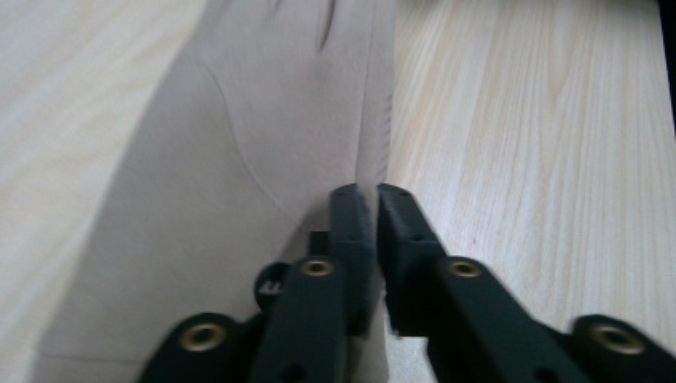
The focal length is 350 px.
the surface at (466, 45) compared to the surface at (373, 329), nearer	The surface at (373, 329)
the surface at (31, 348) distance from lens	3.7 in
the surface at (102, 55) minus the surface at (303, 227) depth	1.3 in
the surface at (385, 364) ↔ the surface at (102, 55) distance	6.7 in
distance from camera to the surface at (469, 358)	2.1 in
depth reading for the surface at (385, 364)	3.8 in
